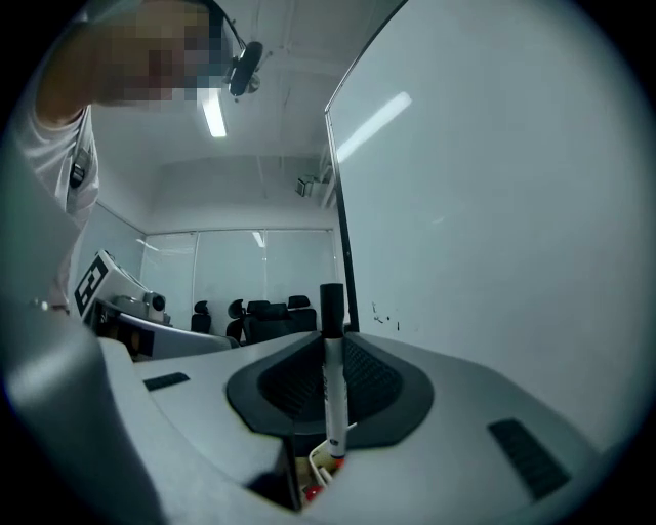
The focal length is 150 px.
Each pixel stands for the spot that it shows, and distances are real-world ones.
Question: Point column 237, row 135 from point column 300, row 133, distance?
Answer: 99 cm

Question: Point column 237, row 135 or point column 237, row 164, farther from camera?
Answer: point column 237, row 164

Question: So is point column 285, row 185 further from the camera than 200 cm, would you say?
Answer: yep

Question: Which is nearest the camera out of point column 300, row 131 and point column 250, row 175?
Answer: point column 300, row 131

